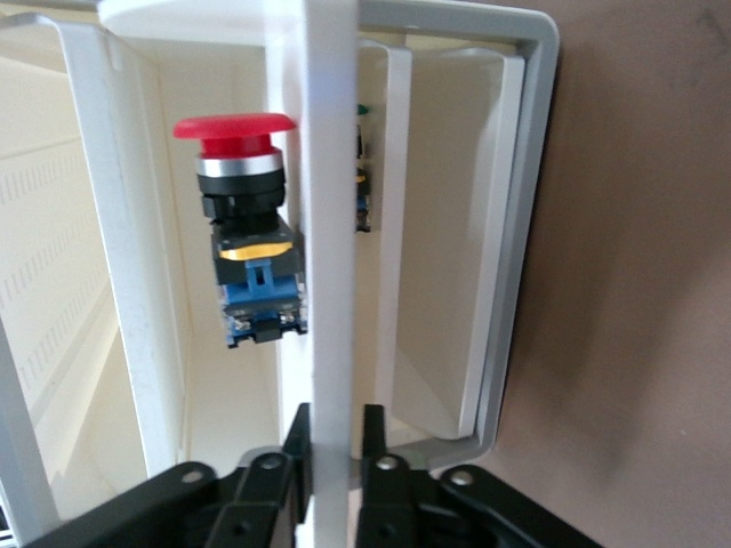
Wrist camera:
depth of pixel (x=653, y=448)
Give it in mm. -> 197mm
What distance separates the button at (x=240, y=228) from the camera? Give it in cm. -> 15.3cm
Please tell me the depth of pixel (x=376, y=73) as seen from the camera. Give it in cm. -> 23.1cm
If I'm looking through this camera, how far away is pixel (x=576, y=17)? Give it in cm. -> 22.3cm
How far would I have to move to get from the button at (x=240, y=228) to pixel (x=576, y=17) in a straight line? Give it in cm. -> 20.2cm
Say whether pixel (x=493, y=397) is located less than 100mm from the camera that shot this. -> no
